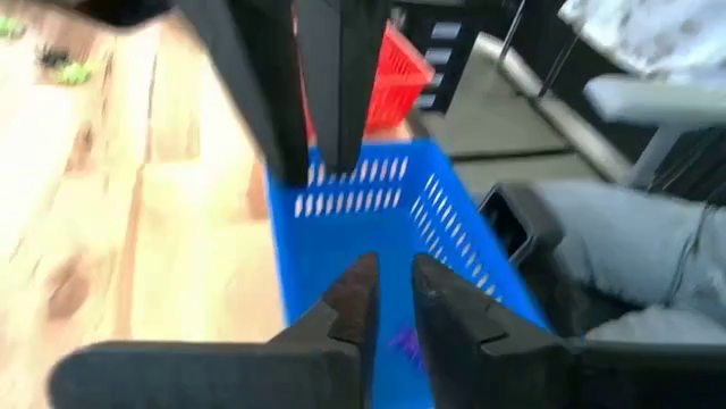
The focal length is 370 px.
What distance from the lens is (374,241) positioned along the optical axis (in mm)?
255

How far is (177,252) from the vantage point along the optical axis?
22.6cm

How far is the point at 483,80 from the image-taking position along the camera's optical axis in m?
2.35

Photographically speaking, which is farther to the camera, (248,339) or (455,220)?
(455,220)

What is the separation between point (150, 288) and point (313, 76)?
0.18 meters

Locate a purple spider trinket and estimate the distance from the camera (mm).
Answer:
[405,343], 209 mm

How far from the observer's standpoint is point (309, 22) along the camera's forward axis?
83 mm

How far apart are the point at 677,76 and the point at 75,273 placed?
202.7 centimetres

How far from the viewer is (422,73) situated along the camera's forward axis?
1.044 ft

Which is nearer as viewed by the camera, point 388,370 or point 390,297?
point 388,370

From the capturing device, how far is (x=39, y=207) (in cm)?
23.0

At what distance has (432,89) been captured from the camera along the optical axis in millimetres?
656

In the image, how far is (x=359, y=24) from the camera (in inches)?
3.45

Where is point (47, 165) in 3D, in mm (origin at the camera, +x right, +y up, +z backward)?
(-222, 30, -253)

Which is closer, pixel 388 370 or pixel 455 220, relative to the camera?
pixel 388 370

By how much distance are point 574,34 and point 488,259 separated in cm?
224.8

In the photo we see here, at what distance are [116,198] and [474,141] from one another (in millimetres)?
1799

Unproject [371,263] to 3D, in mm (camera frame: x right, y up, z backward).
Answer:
(1, -14, -95)
